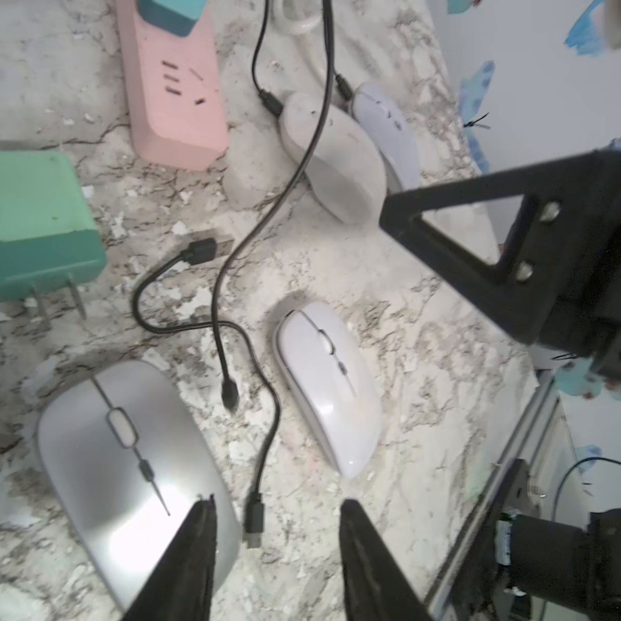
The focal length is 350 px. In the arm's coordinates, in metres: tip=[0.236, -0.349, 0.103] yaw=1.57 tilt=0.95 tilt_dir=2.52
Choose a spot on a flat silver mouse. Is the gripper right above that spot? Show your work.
Flat silver mouse: at (135, 472)
Spot straight below the gripper: (171, 478)
Error right in the image ~ -0.014 m
Error up in the image ~ 0.004 m
Image right, in the arm's axes = (cos(yaw), sin(yaw)) = (cos(1.57), sin(1.57)) = (0.001, 1.000)
Image up, in the arm's axes = (-sin(yaw), cos(yaw)) = (-1.000, 0.001)
Move = error right * image right + error up * image up = -0.014 * (0.001, 1.000) + 0.004 * (-1.000, 0.001) = (-0.004, -0.014) m
New position = tip + move = (0.236, -0.349) + (-0.004, -0.014) = (0.232, -0.363) m
Distance to move = sqrt((-0.004)**2 + (-0.014)**2) = 0.015 m
Lined up (within 0.02 m)? 0.015 < 0.02, so yes
